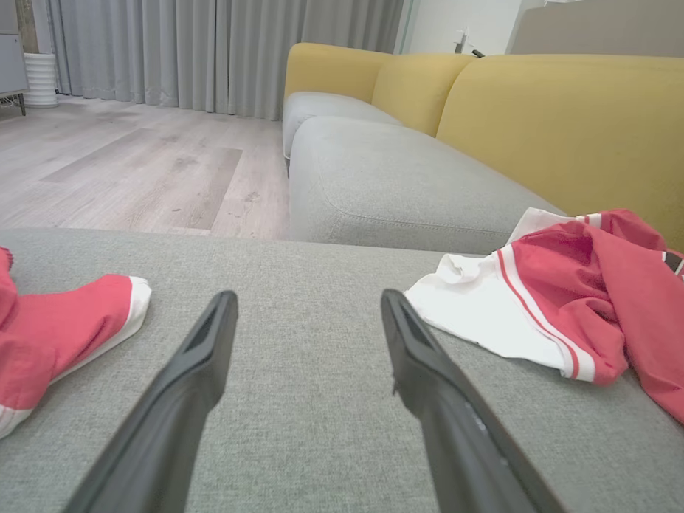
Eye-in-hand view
### Give me the range from the camera to the wooden floor at (94, 162).
(A) 159.4 centimeters
(B) 528.1 centimeters
(C) 961.5 centimeters
(D) 290.1 centimeters
A

### Camera-to-jersey at (610, 308) range?
(A) 4.4 centimeters
(B) 8.2 centimeters
(C) 15.0 centimeters
(D) 27.6 centimeters
D

### Give me the depth of the point at (261, 113).
(A) 498.6 centimeters
(B) 160.1 centimeters
(C) 341.4 centimeters
(D) 233.8 centimeters
C

### How far into the scene is the point at (626, 178), counting from the camera?
(A) 144.6 centimeters
(B) 74.1 centimeters
B

### Estimate depth: the point at (471, 20).
(A) 204.7 centimeters
(B) 380.6 centimeters
A

### What depth does the camera see the point at (178, 262) at?
(A) 8.0 centimeters
(B) 30.4 centimeters
(C) 15.5 centimeters
B

